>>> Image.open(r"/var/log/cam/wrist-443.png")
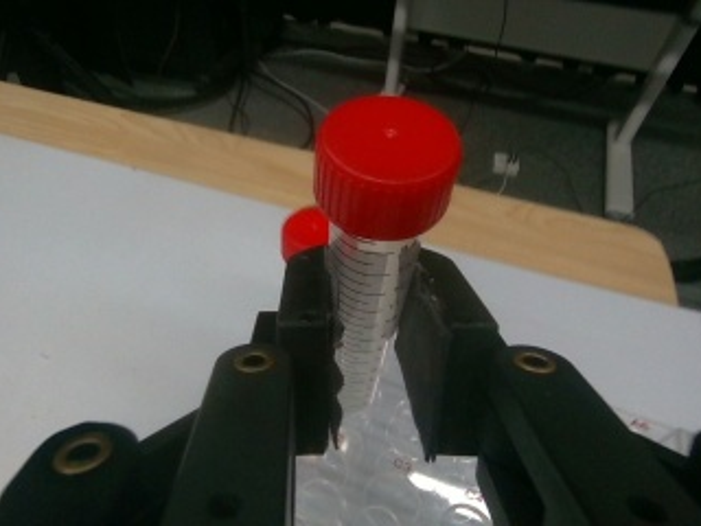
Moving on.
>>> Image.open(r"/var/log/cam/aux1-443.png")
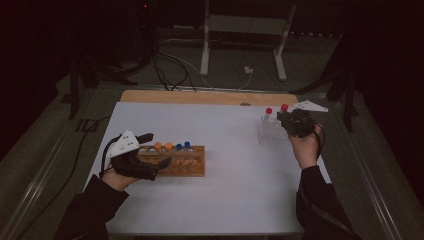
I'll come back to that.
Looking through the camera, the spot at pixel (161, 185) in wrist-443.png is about 350 millimetres away.
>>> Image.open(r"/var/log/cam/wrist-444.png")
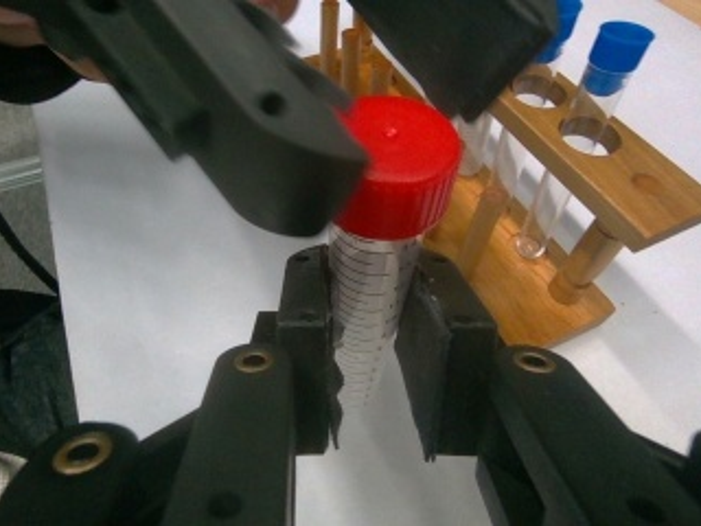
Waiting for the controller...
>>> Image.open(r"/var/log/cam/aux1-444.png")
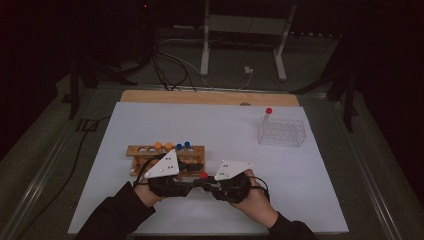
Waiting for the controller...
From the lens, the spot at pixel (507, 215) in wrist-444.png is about 253 millimetres away.
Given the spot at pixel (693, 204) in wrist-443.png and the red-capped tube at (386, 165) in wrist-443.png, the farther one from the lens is the spot at pixel (693, 204) in wrist-443.png.
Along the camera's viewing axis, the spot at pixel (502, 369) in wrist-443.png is 68 millimetres out.
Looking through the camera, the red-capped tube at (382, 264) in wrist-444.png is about 80 millimetres away.
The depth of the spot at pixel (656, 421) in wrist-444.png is 211 millimetres.
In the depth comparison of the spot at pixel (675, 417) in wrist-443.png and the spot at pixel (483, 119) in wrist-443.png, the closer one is the spot at pixel (675, 417) in wrist-443.png.
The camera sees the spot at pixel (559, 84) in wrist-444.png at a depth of 202 millimetres.
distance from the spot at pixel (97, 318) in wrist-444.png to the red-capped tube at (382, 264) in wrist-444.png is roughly 192 millimetres
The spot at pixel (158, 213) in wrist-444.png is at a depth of 261 millimetres.
